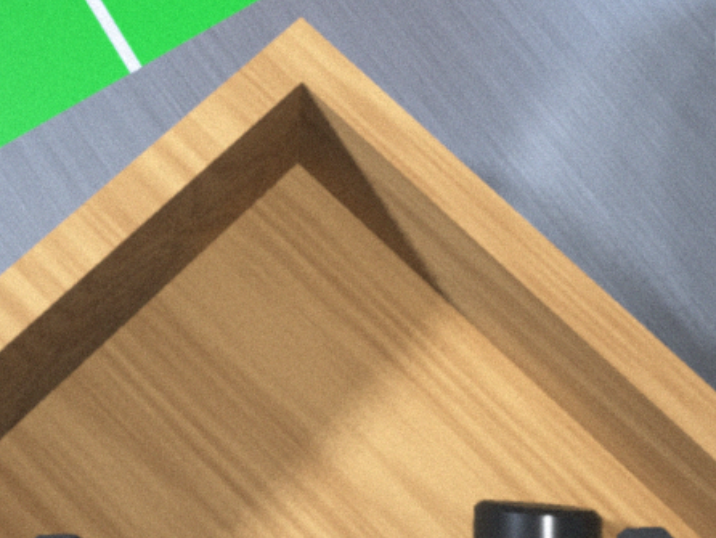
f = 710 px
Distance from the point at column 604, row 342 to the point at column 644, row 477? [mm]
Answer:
36
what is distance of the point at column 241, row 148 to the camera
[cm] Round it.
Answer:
10
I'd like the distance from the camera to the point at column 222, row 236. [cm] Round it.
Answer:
12
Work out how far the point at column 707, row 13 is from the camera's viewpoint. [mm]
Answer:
148
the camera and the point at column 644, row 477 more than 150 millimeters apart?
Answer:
No.
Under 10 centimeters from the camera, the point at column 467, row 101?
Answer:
No.
